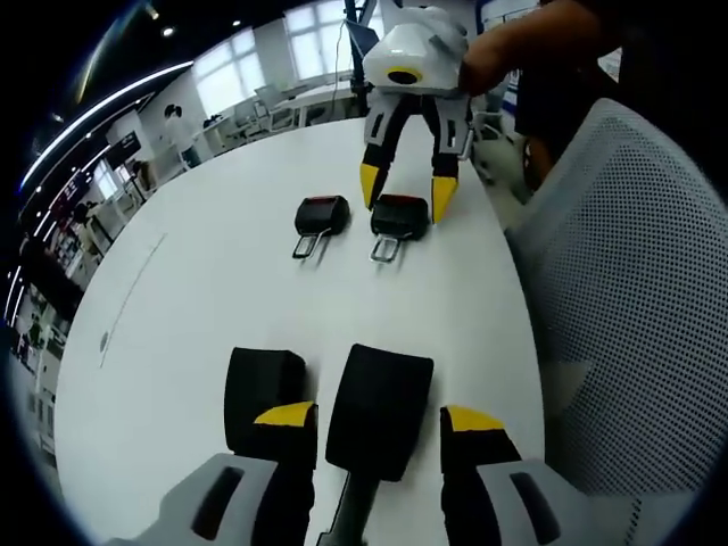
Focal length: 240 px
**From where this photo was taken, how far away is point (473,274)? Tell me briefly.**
About 198 mm from the camera.

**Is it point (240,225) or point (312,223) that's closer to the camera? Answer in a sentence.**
That would be point (312,223).

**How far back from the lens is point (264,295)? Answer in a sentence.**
Its depth is about 212 mm.

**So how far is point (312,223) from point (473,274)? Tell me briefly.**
Straight line: 167 mm.

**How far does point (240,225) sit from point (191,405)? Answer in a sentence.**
I get 235 mm.

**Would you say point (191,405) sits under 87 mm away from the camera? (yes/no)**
no

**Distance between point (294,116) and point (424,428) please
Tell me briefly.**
Looks like 2242 mm.

